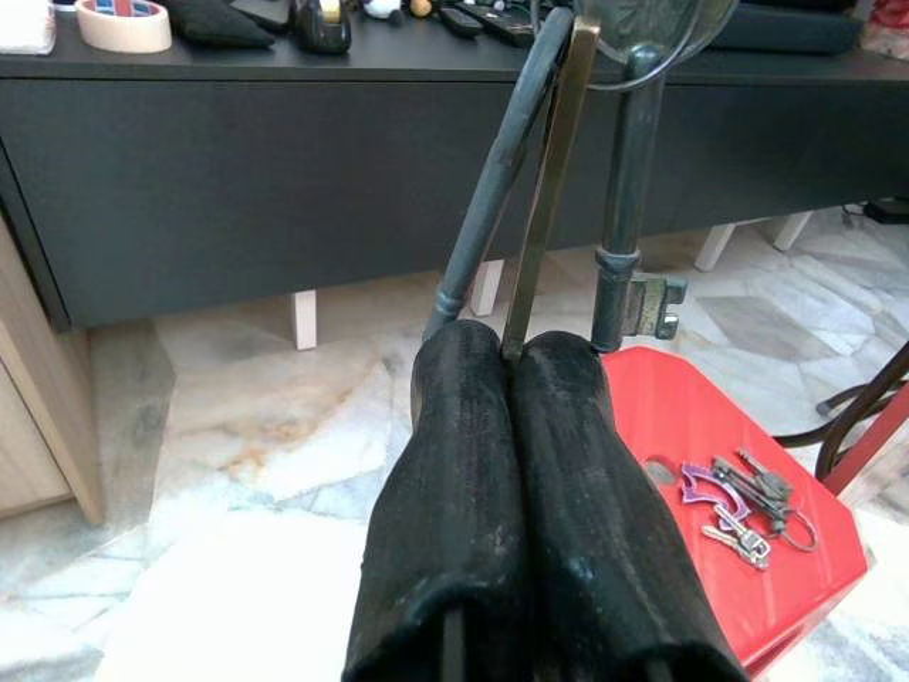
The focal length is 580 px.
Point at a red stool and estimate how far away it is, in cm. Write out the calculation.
Pixel: (668, 428)
Edge pixels: (674, 355), (812, 621)
Size in pixels = √((812 − 674)² + (621 − 355)²) = 300 px
True size ≈ 25.5 cm
Depth = focal length × true size / size in pixels = 580 × 25.5 / 300 = 49.3 cm
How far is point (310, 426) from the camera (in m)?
0.96
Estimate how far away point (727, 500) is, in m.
0.44
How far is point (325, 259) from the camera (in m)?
0.88
